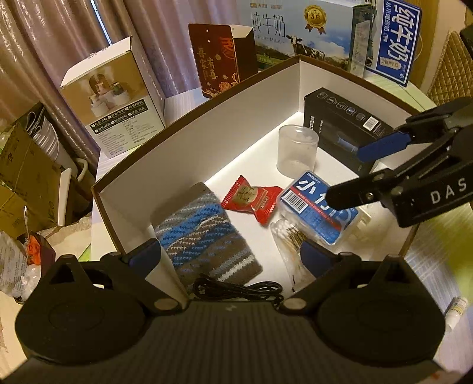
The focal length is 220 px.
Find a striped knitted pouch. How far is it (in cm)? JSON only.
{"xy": [204, 236], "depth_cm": 24.7}
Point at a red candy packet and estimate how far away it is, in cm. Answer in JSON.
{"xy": [251, 201], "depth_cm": 25.5}
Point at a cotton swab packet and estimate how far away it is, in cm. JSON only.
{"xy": [290, 239], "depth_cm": 23.3}
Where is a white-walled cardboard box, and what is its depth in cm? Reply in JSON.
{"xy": [207, 142], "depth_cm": 27.3}
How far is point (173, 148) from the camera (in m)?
0.244
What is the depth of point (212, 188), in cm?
31.1
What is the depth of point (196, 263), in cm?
23.4
